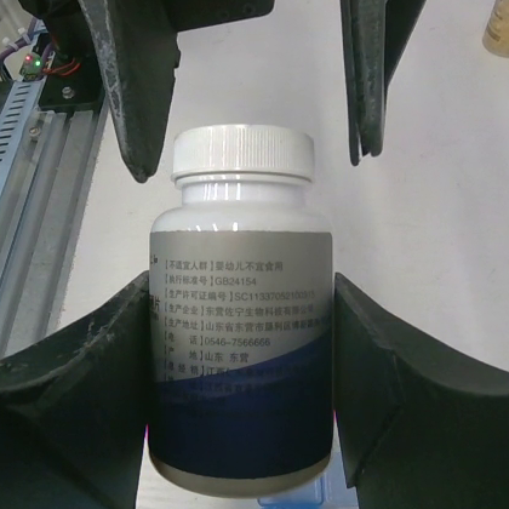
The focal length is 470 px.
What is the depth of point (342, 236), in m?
0.38
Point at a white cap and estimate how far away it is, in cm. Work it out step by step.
Pixel: (263, 149)
Edges: (173, 153), (313, 153)
Size in the image = 313 - 173 = 140 px
Real size: about 3.6 cm
Distance from the camera = focal length * real size / size in the image = 470 * 3.6 / 140 = 12.1 cm
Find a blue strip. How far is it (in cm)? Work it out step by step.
Pixel: (258, 419)
Edges: (150, 450), (331, 395)
Size in the image = sqrt((331 - 150)^2 + (450 - 395)^2) = 189 px
Real size: about 4.6 cm
Distance from the camera = focal length * real size / size in the image = 470 * 4.6 / 189 = 11.4 cm
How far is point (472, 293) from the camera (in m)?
0.35
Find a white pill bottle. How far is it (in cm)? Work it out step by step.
Pixel: (241, 282)
Edges: (152, 311), (331, 311)
Size in the image = 331 - 152 = 179 px
Real size: about 4.4 cm
Distance from the camera = focal length * real size / size in the image = 470 * 4.4 / 179 = 11.6 cm
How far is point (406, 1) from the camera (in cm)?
15.4
